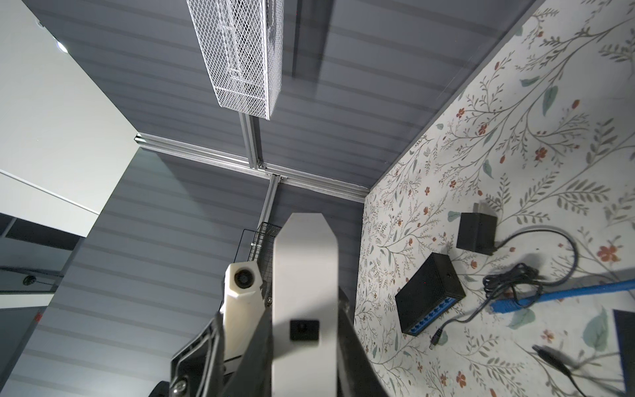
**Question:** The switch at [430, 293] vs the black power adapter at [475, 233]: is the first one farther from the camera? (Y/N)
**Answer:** Y

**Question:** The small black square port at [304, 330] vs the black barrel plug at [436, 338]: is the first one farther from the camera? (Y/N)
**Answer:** N

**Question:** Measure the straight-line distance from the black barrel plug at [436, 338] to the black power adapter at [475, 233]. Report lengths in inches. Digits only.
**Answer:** 6.8

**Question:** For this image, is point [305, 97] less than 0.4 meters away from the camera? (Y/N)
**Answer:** N

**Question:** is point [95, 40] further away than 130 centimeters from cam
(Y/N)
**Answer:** N

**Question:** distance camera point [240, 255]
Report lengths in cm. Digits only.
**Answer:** 78.7

